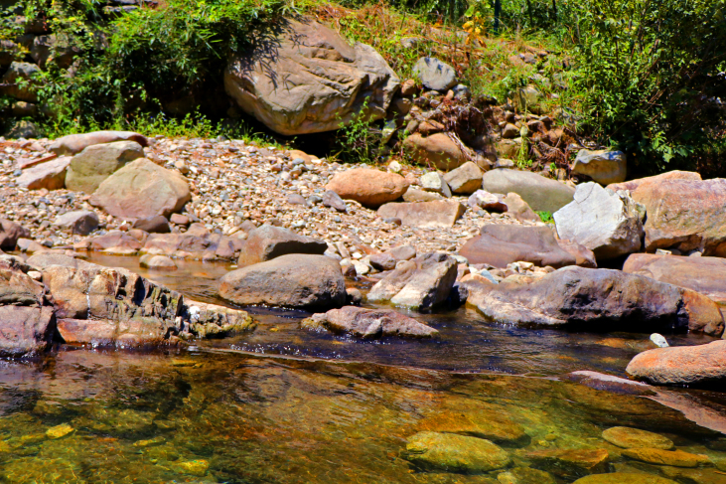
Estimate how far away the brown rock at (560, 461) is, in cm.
289.1
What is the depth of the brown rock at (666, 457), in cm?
295.9
